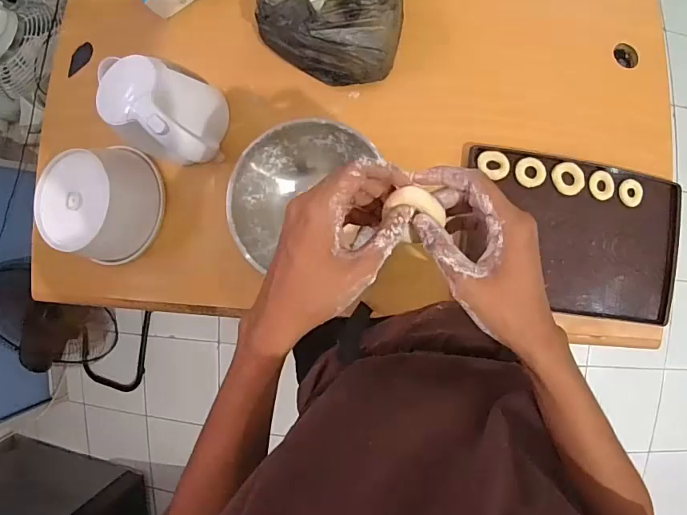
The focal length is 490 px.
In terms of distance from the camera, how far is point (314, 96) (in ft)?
2.570

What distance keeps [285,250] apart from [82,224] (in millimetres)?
525

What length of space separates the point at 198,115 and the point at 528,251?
1.824 ft

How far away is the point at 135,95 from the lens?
0.602 meters

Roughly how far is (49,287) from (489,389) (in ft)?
2.823

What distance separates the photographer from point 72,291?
0.860 meters

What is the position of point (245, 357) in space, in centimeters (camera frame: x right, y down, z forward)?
(-7.4, 7.4, 36.0)

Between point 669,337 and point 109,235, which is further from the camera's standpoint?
point 669,337

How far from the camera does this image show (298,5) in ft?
2.127

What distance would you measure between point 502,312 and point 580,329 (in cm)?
47.1

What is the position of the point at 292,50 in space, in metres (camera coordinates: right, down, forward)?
(-0.082, -0.333, 0.739)

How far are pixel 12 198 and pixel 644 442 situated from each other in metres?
2.121

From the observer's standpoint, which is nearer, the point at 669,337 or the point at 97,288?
the point at 97,288

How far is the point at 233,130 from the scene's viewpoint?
0.805 m

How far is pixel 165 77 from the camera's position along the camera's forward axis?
2.011 ft

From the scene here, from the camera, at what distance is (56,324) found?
1356 millimetres

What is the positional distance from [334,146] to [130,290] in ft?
1.500

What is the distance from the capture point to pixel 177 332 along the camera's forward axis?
1.539 meters

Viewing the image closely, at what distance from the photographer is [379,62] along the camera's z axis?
0.715 metres

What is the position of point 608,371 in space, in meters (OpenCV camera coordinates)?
(0.841, 0.343, 1.371)
